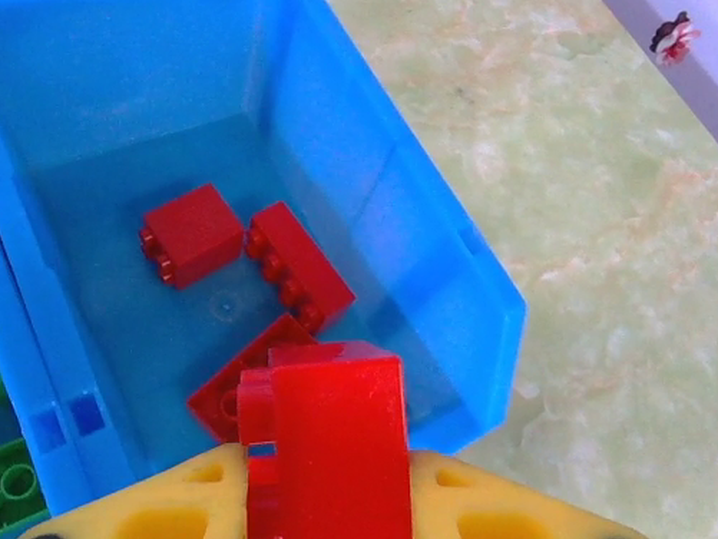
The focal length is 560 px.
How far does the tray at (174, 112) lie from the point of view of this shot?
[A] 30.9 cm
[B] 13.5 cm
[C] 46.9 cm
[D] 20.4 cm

A

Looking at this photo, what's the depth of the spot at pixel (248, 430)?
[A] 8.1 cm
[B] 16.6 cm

A

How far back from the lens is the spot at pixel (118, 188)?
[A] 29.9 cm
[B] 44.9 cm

A

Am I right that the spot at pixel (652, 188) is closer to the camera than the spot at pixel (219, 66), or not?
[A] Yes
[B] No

B

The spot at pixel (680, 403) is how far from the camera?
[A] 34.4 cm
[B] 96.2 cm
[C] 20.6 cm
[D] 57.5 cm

A

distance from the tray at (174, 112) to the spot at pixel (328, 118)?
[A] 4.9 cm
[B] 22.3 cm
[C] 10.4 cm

C

